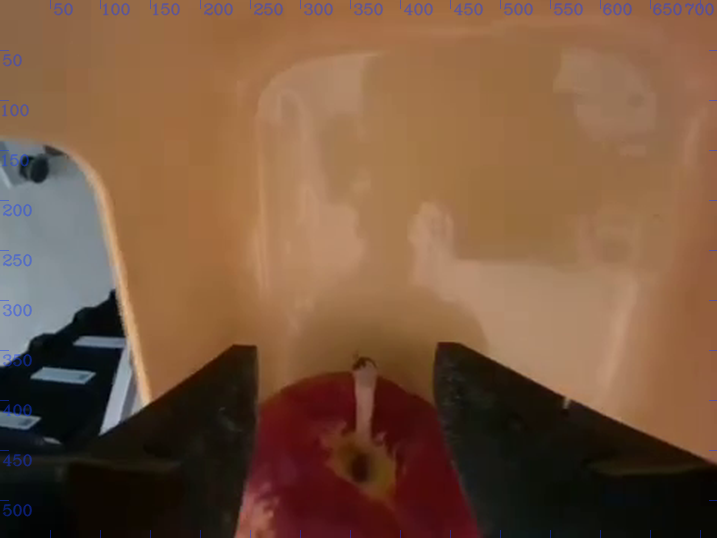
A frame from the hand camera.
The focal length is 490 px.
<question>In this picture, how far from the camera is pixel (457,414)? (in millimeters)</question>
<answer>98 mm</answer>
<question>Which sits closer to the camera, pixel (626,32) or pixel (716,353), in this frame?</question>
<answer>pixel (626,32)</answer>
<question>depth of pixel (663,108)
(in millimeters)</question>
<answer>112 mm</answer>
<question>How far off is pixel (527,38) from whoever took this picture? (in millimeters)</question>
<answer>111 mm</answer>
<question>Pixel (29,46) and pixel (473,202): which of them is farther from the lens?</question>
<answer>pixel (473,202)</answer>
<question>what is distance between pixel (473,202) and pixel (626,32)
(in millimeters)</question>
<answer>47 mm</answer>
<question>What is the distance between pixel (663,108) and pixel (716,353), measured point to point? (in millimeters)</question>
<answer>63 mm</answer>
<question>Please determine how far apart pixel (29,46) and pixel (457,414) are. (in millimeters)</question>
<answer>99 mm</answer>
